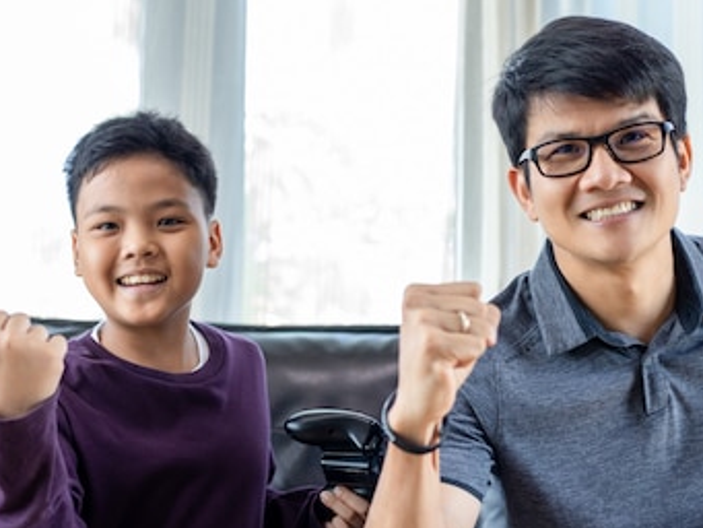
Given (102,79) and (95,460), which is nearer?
(95,460)

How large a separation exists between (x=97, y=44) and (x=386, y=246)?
64cm

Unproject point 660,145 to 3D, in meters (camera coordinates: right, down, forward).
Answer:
(0.36, -0.14, 1.65)

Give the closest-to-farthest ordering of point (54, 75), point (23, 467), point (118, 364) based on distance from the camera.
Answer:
point (23, 467) → point (118, 364) → point (54, 75)

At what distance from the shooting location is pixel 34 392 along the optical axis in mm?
1412

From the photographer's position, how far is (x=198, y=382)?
1.72 metres

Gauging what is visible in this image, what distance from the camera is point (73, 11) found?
2.61 m

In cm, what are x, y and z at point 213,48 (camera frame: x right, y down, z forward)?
(-25, -39, 261)

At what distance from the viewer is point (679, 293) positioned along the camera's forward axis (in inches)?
67.0

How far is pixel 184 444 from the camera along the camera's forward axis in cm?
167

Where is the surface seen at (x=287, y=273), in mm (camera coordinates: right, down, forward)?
(-117, 17, 2600)

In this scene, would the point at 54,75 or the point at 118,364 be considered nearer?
the point at 118,364

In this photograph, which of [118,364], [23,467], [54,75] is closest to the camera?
[23,467]

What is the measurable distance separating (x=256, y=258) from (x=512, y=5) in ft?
2.18

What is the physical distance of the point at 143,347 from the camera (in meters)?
1.74

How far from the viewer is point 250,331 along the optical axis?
7.13 ft

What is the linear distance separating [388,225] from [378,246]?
0.04 meters

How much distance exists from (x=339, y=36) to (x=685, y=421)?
1250 millimetres

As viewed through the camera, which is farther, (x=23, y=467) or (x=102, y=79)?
(x=102, y=79)

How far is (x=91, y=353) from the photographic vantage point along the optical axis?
5.62 feet

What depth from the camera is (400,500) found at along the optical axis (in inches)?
56.6

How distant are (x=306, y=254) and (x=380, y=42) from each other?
0.42 m

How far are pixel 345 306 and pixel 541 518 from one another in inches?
40.2
